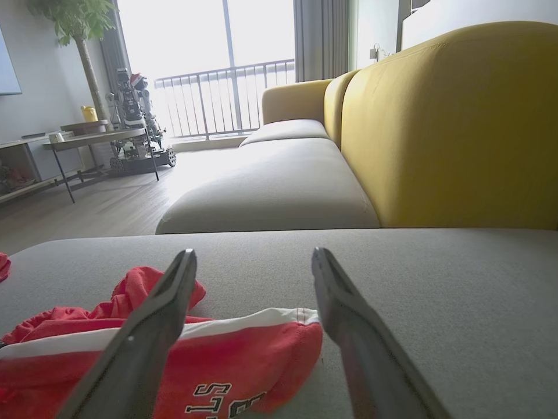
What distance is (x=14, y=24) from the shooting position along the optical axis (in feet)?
7.888

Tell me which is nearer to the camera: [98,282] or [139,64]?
[98,282]

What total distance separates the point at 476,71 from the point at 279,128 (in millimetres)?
1721

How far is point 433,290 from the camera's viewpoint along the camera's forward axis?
0.322 metres

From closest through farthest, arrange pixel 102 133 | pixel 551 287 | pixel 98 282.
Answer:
pixel 551 287 < pixel 98 282 < pixel 102 133

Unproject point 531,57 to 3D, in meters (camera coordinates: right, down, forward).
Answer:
(0.406, -0.245, 0.501)

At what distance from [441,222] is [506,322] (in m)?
0.358

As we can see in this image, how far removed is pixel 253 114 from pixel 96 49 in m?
2.107

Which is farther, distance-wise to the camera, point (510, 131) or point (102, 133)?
point (102, 133)

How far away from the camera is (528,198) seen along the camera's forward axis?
0.567m

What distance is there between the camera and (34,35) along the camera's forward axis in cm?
261.3

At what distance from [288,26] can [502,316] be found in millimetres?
4120

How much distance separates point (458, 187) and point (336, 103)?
1282 millimetres

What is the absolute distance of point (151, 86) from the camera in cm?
391.8

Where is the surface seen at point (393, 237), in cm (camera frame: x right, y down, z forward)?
(17.4, 4.4, 45.4)

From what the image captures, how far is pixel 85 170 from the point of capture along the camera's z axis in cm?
285.7

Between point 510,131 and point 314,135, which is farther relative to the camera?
point 314,135

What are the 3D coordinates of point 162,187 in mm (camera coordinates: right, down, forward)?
(-980, -190, 2348)

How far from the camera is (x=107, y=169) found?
302.9 centimetres

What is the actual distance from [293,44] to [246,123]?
1.118 m

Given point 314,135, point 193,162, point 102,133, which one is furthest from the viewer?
point 193,162

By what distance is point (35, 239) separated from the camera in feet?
4.931

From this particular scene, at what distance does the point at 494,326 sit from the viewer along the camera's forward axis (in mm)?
271
